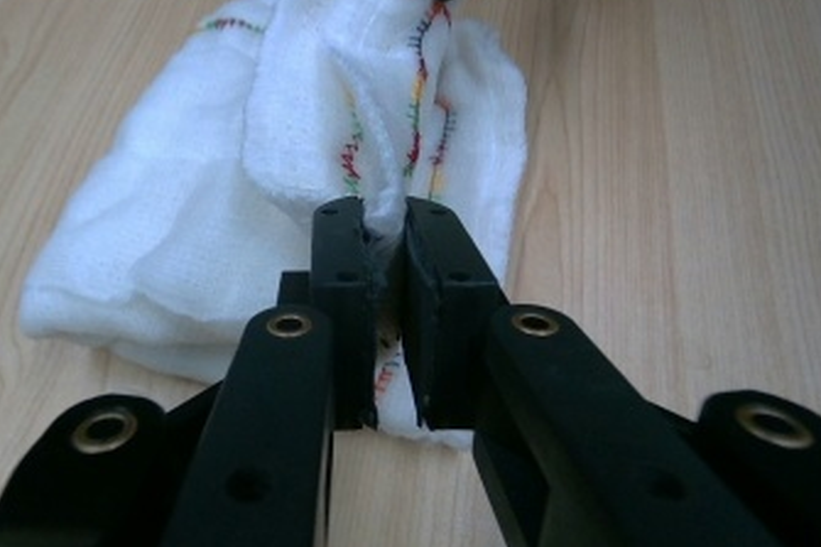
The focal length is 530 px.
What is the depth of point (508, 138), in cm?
17.8
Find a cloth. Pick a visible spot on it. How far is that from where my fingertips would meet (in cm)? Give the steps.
Where the fingertips would meet: at (366, 234), depth ≈ 10.8 cm
Cloth: at (334, 91), depth ≈ 12.0 cm
Forward = object depth − fingertip depth = 12.0 − 10.8 = 1.2 cm
Right of the fingertips ≈ -0.7 cm
Down from the fingertips ≈ -3.3 cm
Distance = √(forward² + right² + down²) = √(1.2² + (-0.7)² + (-3.3)²) = 3.6 cm
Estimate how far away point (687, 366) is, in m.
0.147
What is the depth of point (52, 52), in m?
0.228
